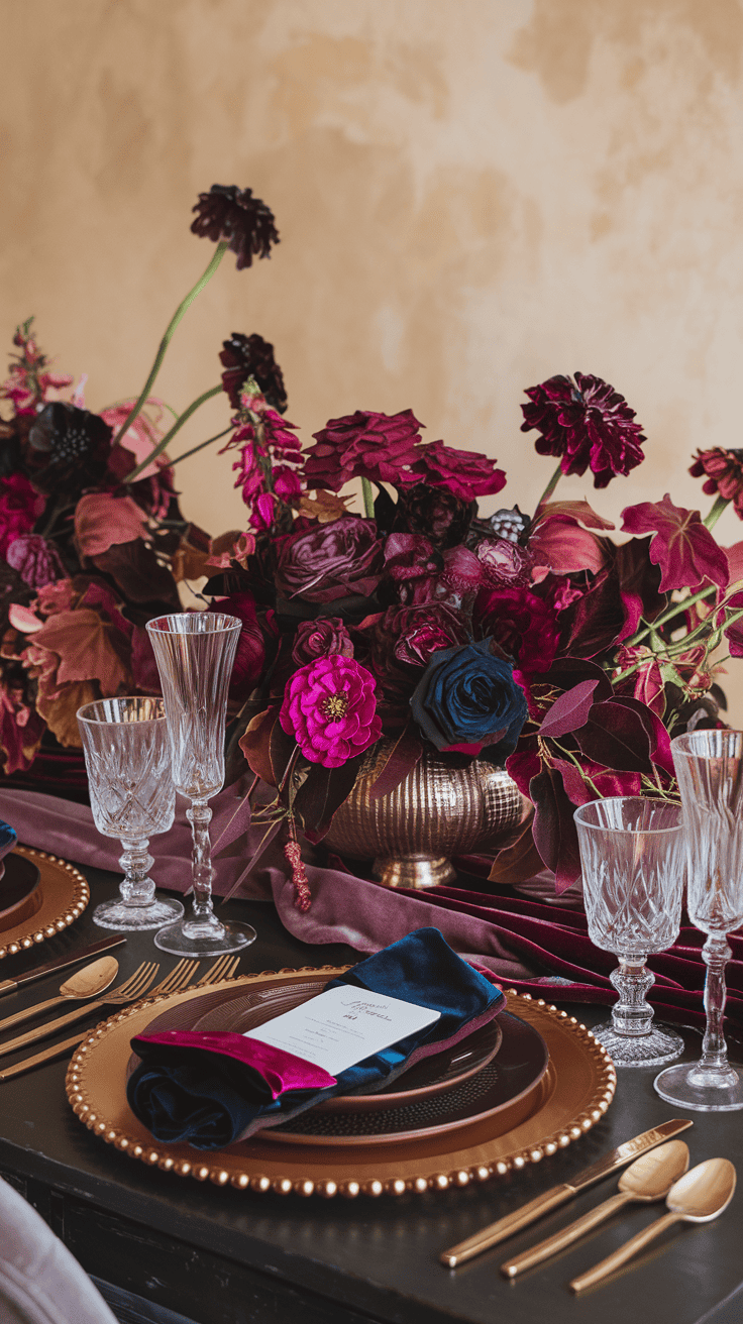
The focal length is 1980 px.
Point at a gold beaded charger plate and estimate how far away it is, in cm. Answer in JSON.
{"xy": [360, 1162], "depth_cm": 111.9}
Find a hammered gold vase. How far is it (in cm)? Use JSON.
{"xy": [424, 817], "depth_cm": 154.2}
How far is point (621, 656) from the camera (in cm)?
156.4
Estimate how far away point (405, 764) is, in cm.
149.5
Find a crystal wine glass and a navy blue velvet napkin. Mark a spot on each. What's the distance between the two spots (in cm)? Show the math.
Crystal wine glass: at (198, 758), depth ≈ 149.5 cm
Navy blue velvet napkin: at (284, 1082), depth ≈ 113.3 cm
Difference across the image ≈ 18.7 cm
Depth difference = 149.5 − 113.3 = 36.2 cm
Distance = √(difference across the image² + depth difference²) = √(18.7² + 36.2²) = 40.7 cm
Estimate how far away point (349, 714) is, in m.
1.46
